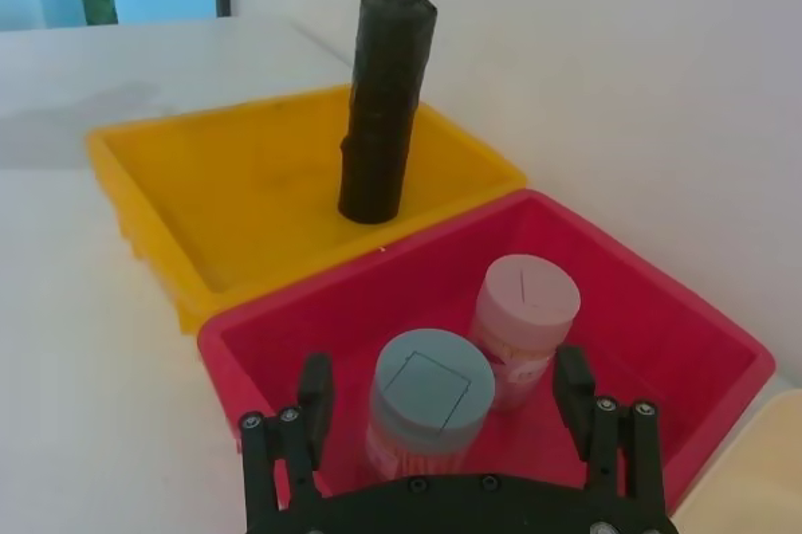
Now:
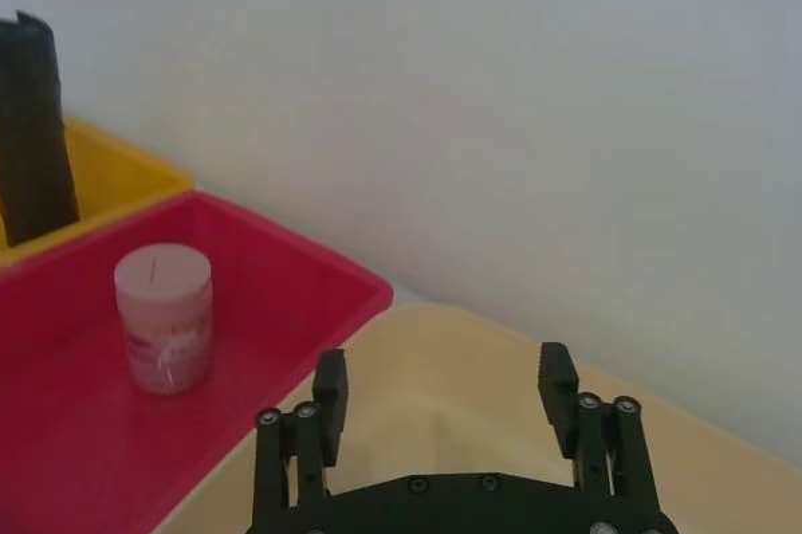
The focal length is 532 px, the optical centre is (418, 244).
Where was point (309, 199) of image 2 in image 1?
[624, 211]
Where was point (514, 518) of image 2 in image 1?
on the gripper
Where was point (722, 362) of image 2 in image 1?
out of view
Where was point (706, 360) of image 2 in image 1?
out of view
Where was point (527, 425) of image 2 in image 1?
out of view
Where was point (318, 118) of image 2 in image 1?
[668, 125]
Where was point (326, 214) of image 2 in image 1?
[642, 231]
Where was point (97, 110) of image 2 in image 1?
hidden
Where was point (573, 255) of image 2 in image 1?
out of view
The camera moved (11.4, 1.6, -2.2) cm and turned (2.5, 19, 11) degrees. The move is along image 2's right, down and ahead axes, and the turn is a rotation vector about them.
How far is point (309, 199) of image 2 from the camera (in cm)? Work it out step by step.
Match in image 1: (624, 211)
Lens distortion: small
Without the rotation = (624, 211) rotated by (-2.5, -19, -11) degrees = (432, 216)
Parallax in x = 432 - 309 = 123 px
Pixels from centre = 432 - 418 = 14 px
Depth = (focal length * move right - pixels from centre * move ahead) / parallax = (532 * 11.4 - 14 * (-2.2)) / 123 = (6064.8 - (-30.8)) / 123 = 6095.6 / 123 = 49.6 cm
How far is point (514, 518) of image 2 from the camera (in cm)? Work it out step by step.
Match in image 1: it moves with the camera, so can't triangulate
Depth: about 10.3 cm
